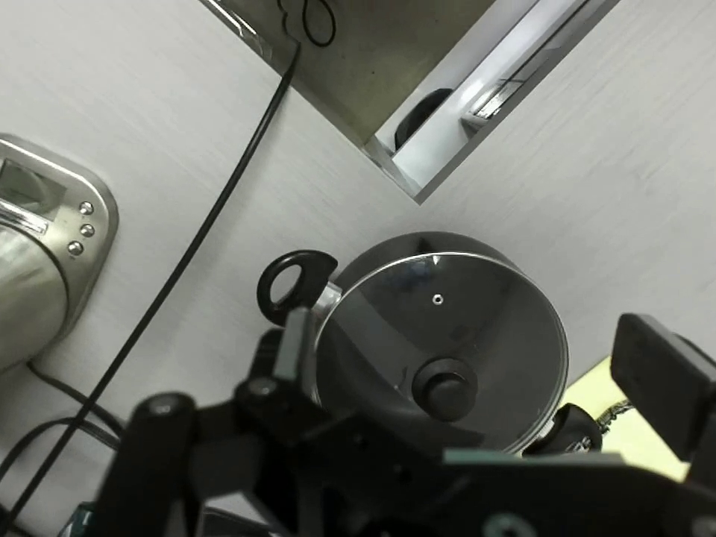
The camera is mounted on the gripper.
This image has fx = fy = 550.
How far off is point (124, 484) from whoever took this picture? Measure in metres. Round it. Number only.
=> 0.09
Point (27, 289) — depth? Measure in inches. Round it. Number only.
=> 21
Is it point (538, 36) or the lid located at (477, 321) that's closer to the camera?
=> lid located at (477, 321)
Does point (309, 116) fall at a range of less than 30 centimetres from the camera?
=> Nope.
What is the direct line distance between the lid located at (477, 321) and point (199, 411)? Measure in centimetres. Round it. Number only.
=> 43
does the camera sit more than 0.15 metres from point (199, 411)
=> Nope.
